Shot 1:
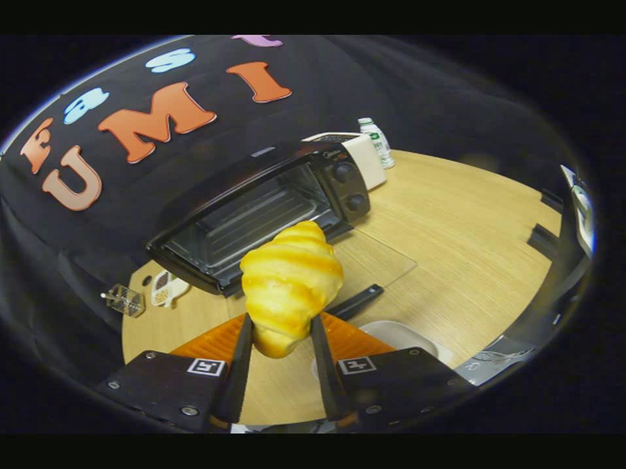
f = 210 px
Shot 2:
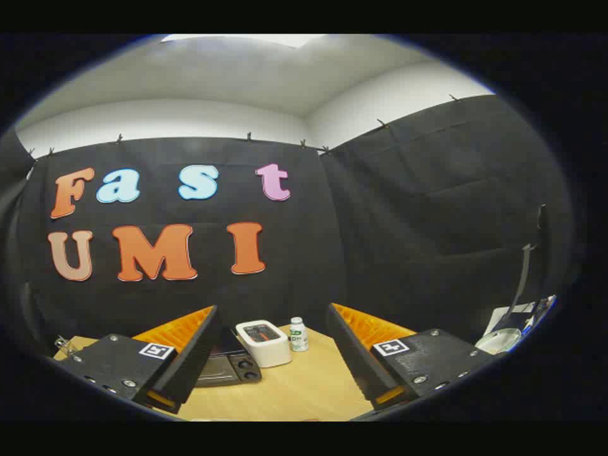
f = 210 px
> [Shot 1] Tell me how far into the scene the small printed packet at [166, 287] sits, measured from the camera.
46.4 cm
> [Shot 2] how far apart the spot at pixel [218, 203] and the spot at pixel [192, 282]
42.5 cm
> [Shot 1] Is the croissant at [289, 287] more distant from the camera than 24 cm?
no
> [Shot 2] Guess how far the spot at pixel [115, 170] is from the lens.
62.8 cm
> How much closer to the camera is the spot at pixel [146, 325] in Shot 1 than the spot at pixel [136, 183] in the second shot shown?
31.0 cm
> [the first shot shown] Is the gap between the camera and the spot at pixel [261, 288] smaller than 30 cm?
yes
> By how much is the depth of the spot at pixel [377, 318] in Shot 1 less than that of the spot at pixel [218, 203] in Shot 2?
62.9 cm
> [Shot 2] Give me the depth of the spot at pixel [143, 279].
62.8 cm
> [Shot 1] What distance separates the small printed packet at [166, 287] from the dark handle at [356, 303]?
50.2 cm
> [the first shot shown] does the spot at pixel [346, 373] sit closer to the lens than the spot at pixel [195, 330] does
yes
